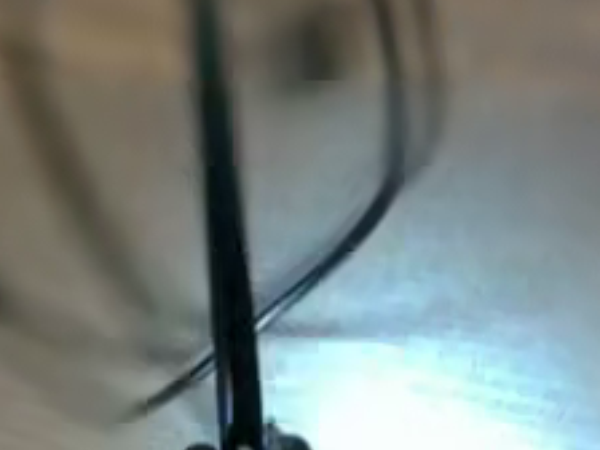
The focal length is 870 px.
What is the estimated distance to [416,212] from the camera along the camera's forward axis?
0.26 metres

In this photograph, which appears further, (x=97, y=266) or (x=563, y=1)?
(x=97, y=266)

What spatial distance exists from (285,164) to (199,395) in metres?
0.09

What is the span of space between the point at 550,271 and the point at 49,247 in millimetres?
168

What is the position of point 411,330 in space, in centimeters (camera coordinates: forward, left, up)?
(26.3, -3.2, -3.1)

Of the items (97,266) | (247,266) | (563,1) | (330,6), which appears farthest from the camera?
(97,266)

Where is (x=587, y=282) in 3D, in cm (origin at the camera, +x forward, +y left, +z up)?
(24.3, -7.7, -1.6)

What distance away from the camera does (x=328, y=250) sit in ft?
0.88

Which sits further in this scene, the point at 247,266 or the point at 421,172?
the point at 247,266

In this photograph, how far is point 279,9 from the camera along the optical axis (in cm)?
25.6

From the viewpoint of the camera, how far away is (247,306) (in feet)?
0.92

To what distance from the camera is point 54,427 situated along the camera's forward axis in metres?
0.32

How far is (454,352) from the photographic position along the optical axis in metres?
0.26

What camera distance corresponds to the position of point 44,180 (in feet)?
0.98

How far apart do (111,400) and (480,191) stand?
0.15 m

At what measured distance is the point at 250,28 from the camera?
0.852ft

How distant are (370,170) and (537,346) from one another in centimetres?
6.8
